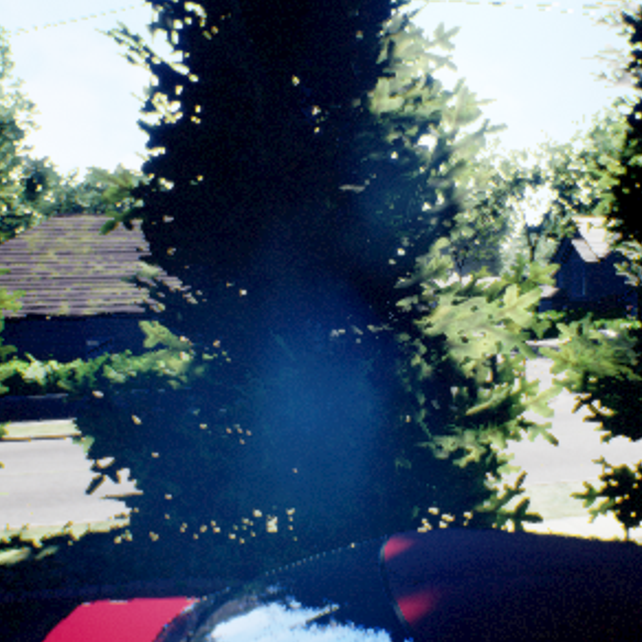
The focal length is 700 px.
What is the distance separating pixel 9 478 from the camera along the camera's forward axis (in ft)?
52.1

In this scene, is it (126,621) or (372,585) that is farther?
(126,621)

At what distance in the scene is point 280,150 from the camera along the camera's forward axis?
6159 millimetres

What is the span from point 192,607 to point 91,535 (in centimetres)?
403

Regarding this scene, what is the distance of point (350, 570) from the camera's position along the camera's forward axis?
245cm

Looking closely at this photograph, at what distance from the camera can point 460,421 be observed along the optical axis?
698cm

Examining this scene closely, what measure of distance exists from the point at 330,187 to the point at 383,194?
48.4 inches

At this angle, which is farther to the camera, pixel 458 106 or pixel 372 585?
pixel 458 106

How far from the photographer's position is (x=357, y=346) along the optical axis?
7.18m

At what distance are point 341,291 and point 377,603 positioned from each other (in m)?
4.97

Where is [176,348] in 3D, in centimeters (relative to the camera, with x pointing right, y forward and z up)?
(-170, 860, -31)

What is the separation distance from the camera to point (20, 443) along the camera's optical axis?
20170 mm

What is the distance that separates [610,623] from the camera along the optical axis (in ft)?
6.31

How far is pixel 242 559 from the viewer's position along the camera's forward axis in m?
6.45

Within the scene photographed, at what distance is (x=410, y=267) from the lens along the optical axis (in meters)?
6.72

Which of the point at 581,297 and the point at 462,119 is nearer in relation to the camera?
the point at 462,119

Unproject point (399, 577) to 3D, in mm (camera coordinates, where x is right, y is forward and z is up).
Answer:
(255, 2262, -808)

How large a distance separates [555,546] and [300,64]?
225 inches

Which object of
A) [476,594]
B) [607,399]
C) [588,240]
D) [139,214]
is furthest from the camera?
[588,240]

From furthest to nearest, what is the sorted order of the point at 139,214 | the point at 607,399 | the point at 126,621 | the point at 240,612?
the point at 607,399
the point at 139,214
the point at 126,621
the point at 240,612

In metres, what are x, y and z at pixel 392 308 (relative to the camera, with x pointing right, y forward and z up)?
(0.72, 6.86, 0.13)

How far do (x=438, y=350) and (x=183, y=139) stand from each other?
10.7ft

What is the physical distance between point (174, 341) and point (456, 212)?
374 cm
